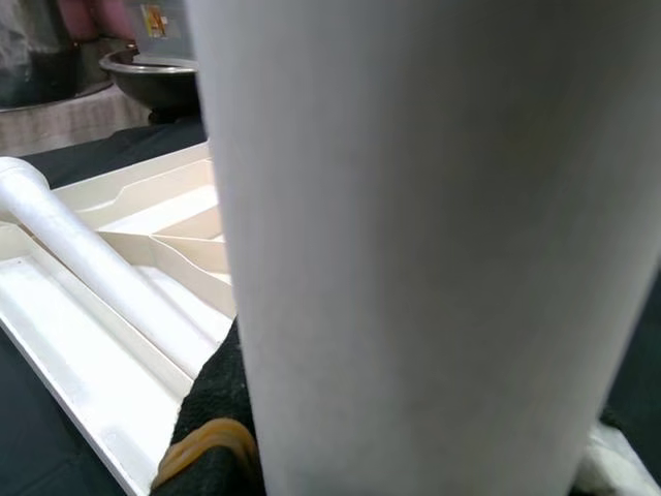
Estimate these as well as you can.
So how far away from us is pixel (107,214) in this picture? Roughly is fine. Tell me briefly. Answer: The depth is 34cm.
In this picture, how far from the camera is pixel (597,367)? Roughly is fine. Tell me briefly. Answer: The depth is 6cm.
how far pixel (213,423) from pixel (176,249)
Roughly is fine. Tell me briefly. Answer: Around 22cm.
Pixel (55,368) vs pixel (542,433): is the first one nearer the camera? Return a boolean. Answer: False
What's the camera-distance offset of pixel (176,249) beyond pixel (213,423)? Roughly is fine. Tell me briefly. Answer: I'd say 20cm.
